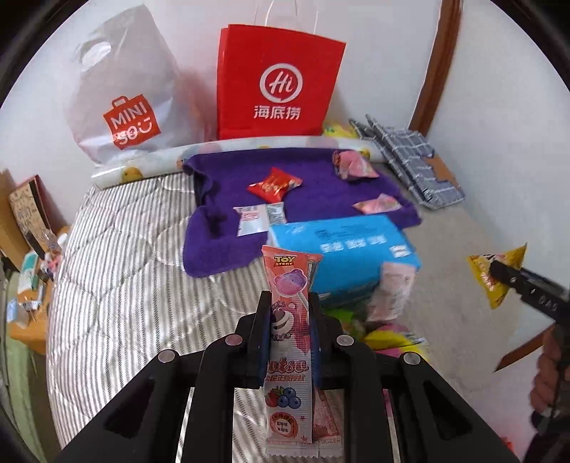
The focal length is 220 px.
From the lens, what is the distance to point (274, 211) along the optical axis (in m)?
0.28

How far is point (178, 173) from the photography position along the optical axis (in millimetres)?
349

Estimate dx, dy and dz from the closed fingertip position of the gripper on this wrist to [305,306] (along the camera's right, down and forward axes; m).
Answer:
(0.008, -0.004, -0.027)

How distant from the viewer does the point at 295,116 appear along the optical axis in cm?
40.4

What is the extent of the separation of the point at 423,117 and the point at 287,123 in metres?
0.57

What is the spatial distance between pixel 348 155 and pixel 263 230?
0.23m

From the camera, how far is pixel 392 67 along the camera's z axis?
463 millimetres

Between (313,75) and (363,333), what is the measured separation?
1.445 ft

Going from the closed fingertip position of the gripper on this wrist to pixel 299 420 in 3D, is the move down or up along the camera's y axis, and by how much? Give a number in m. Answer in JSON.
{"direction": "down", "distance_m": 0.040}

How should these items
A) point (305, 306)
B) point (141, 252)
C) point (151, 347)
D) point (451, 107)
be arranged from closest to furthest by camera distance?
point (305, 306), point (151, 347), point (141, 252), point (451, 107)

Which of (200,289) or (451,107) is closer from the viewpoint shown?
(200,289)

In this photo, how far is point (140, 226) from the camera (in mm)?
258

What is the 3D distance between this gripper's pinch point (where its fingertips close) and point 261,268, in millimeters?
121

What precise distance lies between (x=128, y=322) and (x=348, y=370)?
0.22 m

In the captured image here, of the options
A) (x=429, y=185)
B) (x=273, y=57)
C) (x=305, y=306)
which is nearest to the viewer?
(x=305, y=306)

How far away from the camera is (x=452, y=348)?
20.3cm

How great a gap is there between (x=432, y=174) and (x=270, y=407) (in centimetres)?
63.2

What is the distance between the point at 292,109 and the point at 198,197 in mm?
274

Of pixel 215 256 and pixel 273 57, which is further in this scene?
pixel 273 57

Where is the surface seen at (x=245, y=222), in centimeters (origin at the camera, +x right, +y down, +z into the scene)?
(-5.3, -2.5, 26.1)

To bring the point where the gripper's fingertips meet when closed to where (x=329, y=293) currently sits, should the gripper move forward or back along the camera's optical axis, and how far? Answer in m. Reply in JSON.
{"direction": "forward", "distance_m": 0.046}

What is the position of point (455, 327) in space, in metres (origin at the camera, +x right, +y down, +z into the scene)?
(0.230, 0.118, 0.224)

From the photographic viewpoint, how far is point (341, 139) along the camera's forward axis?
1.480ft

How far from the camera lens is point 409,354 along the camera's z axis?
0.204 feet

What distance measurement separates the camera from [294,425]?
6.9cm

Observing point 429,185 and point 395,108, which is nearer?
point 429,185

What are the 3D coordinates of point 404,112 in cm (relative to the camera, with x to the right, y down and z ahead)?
(41.3, -47.2, 60.8)
